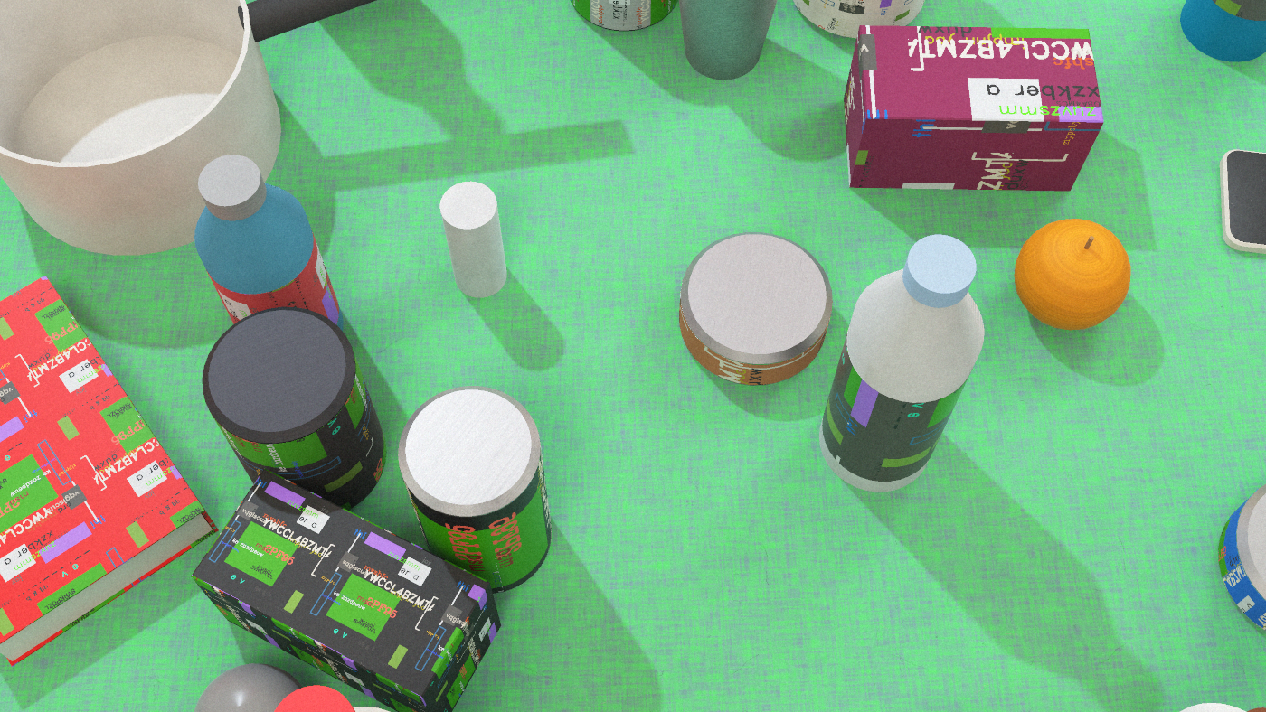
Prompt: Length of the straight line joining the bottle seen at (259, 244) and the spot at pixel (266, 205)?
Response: I get 20 mm.

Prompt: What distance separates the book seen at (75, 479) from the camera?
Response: Depth: 758 mm.

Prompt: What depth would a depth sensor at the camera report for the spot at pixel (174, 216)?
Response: 832 mm.

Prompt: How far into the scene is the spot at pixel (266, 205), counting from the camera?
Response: That's 716 mm.

